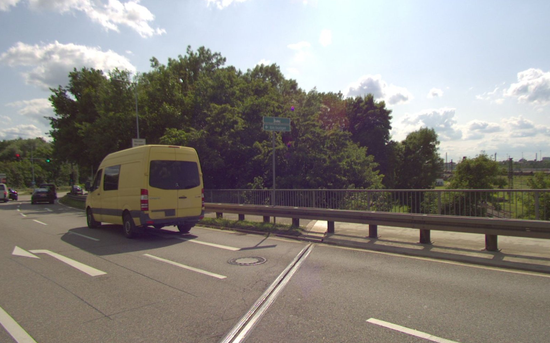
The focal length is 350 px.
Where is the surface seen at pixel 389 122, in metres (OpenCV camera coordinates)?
(18.52, -7.77, 56.74)

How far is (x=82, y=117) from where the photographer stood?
111 ft

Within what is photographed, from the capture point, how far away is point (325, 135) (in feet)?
64.0

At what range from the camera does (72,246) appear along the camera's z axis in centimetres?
927

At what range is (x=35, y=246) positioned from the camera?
9.41 meters

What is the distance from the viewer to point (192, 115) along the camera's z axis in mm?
24944

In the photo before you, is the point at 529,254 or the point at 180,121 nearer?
the point at 529,254

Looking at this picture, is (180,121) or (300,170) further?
(180,121)

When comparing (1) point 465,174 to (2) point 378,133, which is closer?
(1) point 465,174

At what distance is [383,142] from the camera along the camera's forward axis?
167 ft

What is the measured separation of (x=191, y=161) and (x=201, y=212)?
1427 mm

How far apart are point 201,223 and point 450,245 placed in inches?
249

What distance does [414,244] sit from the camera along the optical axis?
7.90 metres

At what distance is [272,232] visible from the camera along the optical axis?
34.4ft

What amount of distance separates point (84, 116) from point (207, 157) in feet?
95.1

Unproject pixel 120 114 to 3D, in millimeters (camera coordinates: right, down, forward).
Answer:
(-12108, -4367, 27919)

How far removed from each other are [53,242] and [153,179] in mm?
3926

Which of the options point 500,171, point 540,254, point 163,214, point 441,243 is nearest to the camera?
point 540,254

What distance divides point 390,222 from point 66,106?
127 ft

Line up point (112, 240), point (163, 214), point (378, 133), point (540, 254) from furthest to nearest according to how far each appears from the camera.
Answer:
point (378, 133) → point (112, 240) → point (163, 214) → point (540, 254)

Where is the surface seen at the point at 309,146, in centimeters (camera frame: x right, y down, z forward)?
(189, -133, 1922)

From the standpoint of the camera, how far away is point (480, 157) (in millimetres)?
37231

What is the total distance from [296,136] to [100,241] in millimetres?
12291
